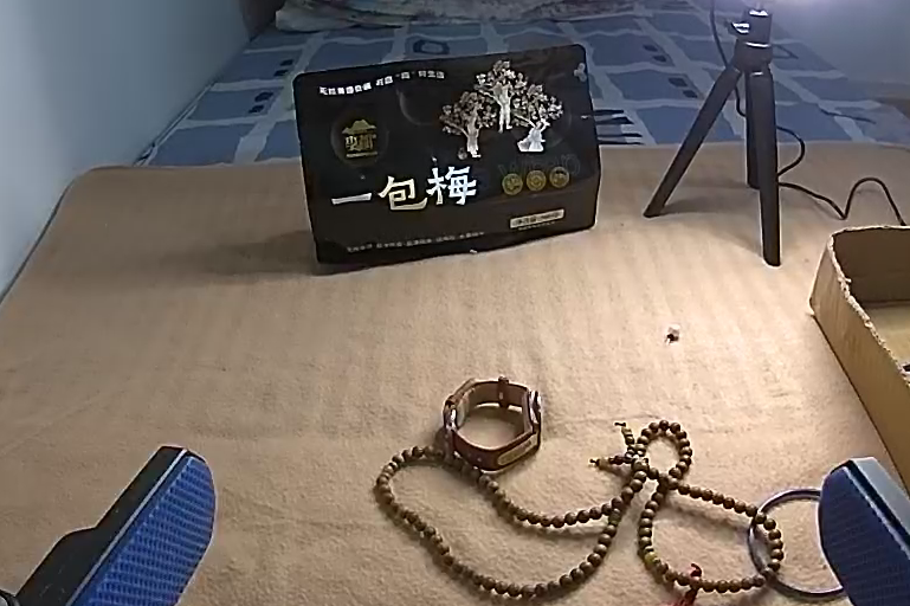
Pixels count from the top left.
Query: If you faced the camera, which of your ears, left or right, would be farther from the tripod at (747, 68)?
Result: right
Query: If the robot clears objects from left to right in the image, which does it pick first, the tripod at (747, 68) or the brown watch at (484, 393)?
Result: the brown watch
